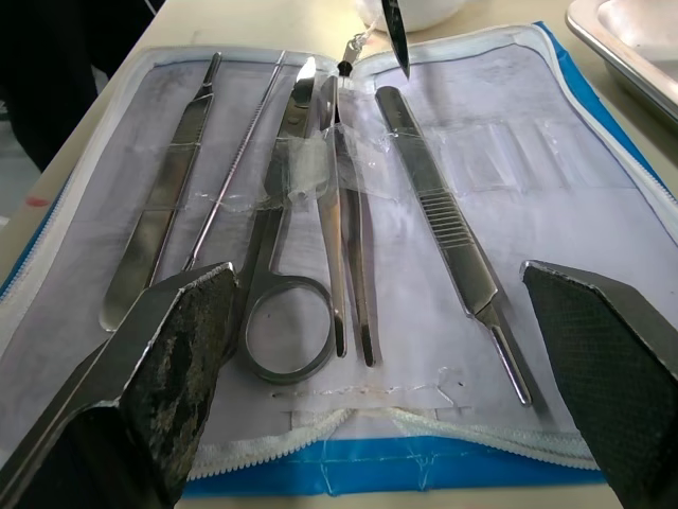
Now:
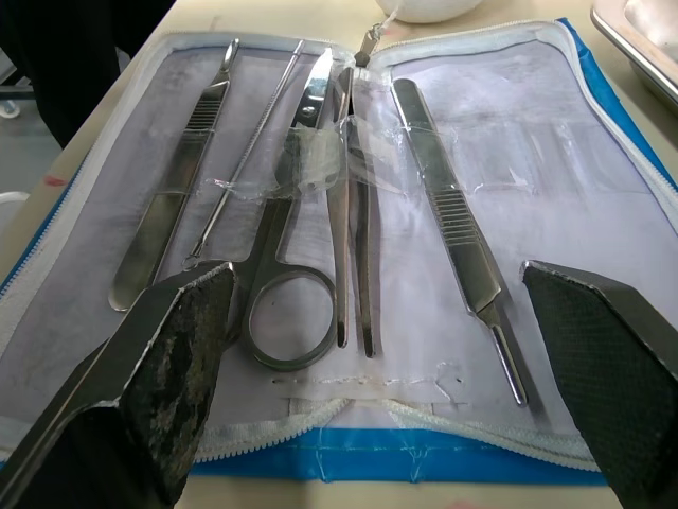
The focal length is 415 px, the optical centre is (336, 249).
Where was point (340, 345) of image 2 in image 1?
[339, 355]
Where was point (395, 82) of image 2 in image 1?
[379, 90]
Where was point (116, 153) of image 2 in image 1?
[100, 170]
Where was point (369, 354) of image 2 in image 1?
[369, 363]
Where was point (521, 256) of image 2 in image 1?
[515, 256]
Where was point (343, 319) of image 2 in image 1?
[341, 329]
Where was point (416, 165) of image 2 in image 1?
[405, 171]
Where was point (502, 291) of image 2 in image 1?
[499, 291]
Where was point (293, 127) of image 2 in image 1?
[280, 137]
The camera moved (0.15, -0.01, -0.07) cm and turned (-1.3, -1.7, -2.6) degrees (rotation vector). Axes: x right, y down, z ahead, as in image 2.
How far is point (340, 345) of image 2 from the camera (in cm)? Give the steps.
Match in image 1: (339, 355)
Lens distortion: small
With the camera's turn undone = (339, 355) rotated by (1.3, 1.7, 2.6) degrees = (347, 345)
Disparity in x = 347 − 340 = 7 px, too small to triangulate
Depth ≈ 9.3 cm
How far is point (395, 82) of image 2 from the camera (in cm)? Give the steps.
Match in image 1: (379, 90)
Lens distortion: small
With the camera's turn undone = (379, 90) rotated by (1.3, 1.7, 2.6) degrees = (399, 81)
Disparity in x = 399 − 395 = 4 px, too small to triangulate
Depth ≈ 15.3 cm
